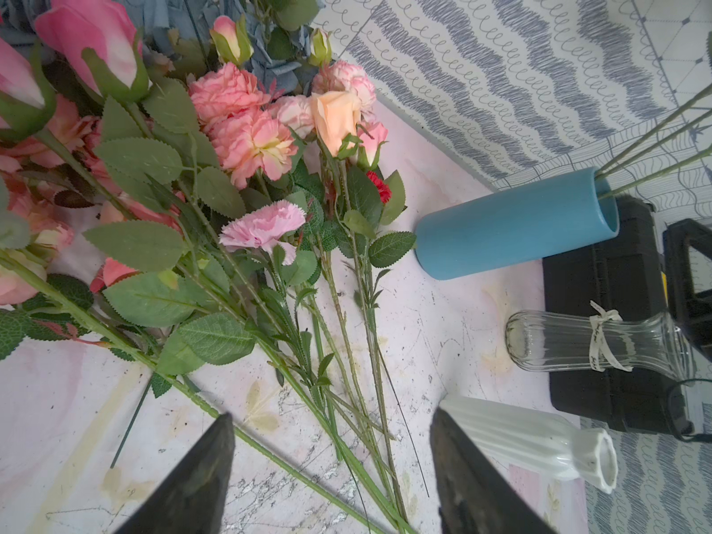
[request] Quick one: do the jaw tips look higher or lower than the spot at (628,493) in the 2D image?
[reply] The jaw tips are higher in the 2D image.
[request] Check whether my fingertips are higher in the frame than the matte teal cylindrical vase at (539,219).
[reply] No.
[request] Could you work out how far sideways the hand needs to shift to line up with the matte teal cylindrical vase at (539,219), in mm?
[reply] For the matte teal cylindrical vase at (539,219): 220 millimeters right.
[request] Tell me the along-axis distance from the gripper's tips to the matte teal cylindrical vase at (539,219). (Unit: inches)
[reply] Roughly 9 inches ahead of the tips.
